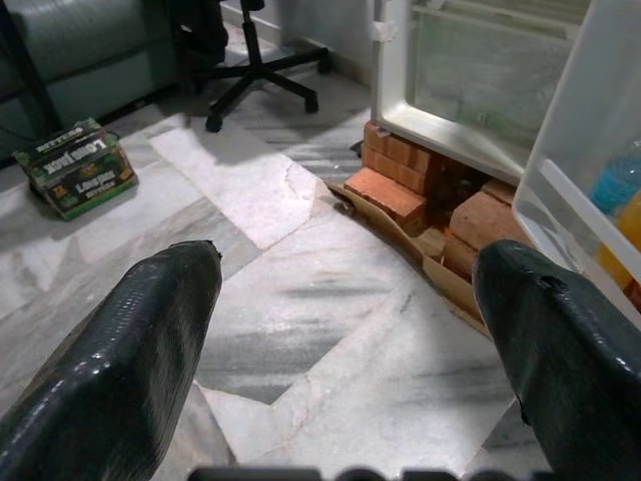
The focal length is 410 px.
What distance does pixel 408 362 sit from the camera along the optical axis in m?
0.816

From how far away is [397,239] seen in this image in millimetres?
1001

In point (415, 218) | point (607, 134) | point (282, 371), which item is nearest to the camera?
point (607, 134)

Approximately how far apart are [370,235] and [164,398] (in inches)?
38.62

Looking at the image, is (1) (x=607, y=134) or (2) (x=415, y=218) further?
(2) (x=415, y=218)

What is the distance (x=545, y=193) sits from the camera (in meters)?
0.595

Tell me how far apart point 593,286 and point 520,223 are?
0.650 metres

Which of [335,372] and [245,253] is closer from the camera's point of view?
[335,372]

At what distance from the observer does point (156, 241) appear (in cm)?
109.6

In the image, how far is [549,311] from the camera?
69 millimetres

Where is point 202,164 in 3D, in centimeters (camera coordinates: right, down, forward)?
(-39.7, -25.2, 130.7)

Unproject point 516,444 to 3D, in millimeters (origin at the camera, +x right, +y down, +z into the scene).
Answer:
(331, 351, 707)

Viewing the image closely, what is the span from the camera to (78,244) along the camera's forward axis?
3.653 ft

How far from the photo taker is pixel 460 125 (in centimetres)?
91.3

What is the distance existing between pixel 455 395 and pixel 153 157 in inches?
45.70

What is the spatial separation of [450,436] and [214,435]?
16.93 inches

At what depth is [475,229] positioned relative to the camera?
80.1 centimetres

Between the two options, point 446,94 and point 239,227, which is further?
point 239,227

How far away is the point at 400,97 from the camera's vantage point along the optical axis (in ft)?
3.205

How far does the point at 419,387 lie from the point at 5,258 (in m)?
1.126

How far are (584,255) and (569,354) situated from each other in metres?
0.573

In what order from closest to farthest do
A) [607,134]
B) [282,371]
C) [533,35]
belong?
[607,134] < [533,35] < [282,371]

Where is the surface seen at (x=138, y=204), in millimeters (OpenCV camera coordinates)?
(-557, -113, 1203)
